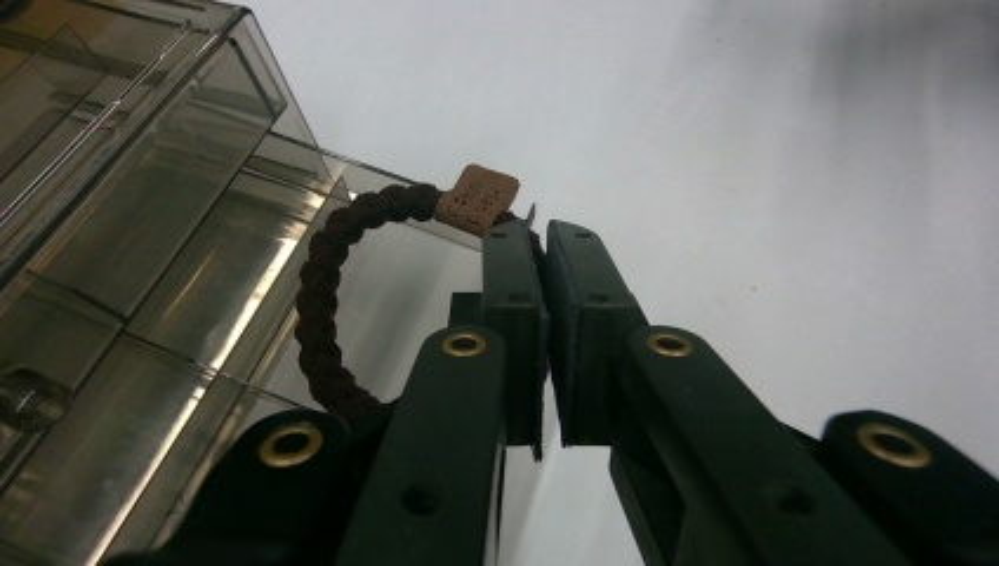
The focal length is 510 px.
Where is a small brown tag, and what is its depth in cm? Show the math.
Position in the image: (477, 196)
Opposite edges: (462, 229), (491, 170)
Span in the image = √((491 - 462)² + (229 - 170)²) = 66 px
Actual span ≈ 1.4 cm
Depth = focal length × actual span / span in the image = 510 × 1.4 / 66 = 10.8 cm
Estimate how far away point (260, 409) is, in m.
0.19
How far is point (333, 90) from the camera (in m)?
0.27
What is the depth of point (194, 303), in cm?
14.9
